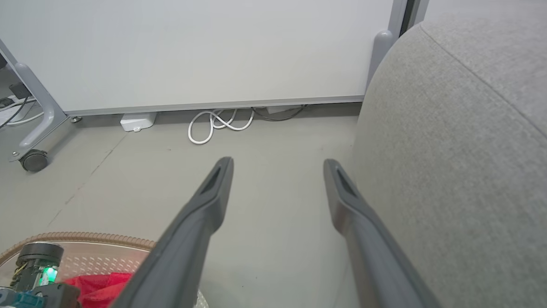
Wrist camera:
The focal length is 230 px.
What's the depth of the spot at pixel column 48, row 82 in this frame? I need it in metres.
0.636 metres.
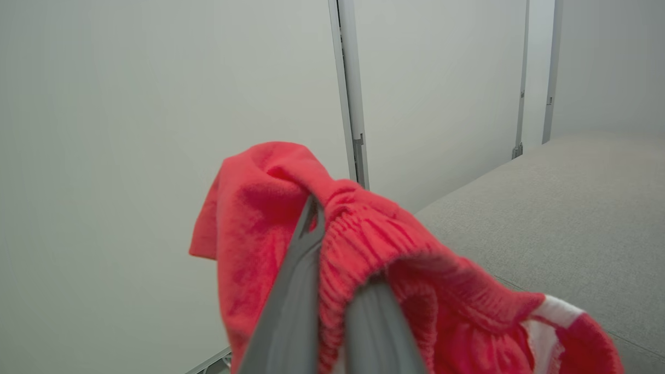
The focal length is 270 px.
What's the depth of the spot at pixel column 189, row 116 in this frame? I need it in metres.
0.515 metres.
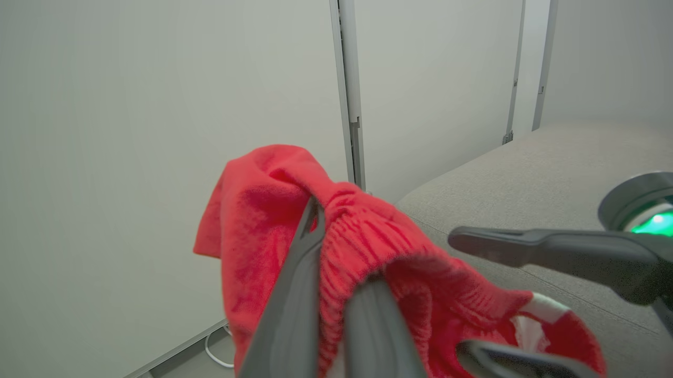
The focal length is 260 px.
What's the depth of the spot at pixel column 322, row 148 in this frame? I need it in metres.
0.726 metres.
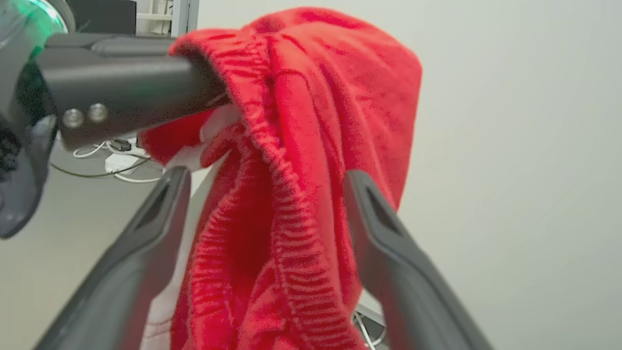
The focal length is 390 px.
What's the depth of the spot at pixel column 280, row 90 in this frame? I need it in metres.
0.101 metres.
